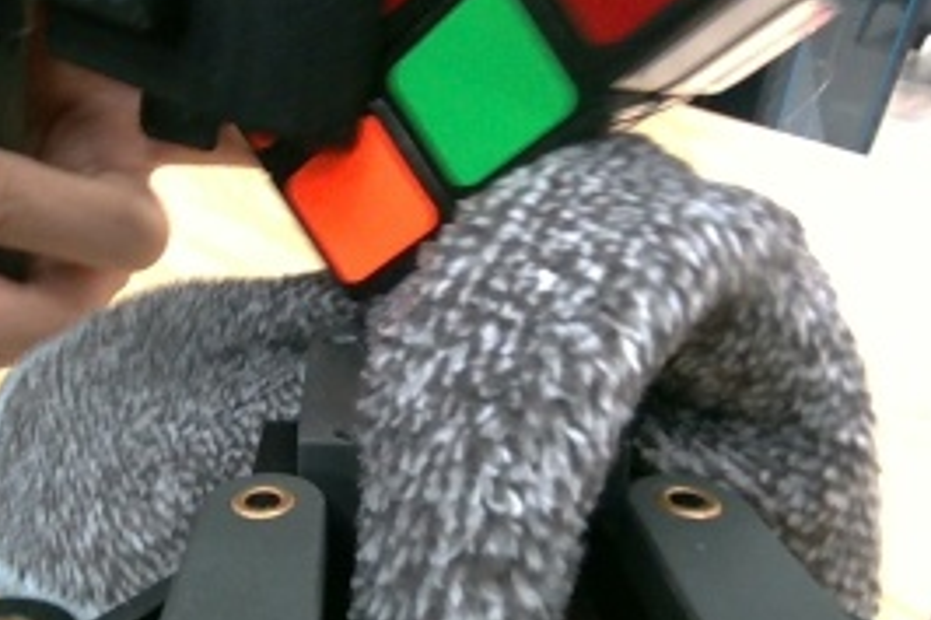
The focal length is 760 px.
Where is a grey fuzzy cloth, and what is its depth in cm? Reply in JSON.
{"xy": [537, 425], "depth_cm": 6.1}
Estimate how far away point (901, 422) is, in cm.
27.5
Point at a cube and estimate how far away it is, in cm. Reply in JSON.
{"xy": [470, 75], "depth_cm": 7.3}
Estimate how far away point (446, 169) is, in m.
0.08
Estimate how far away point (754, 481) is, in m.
0.09
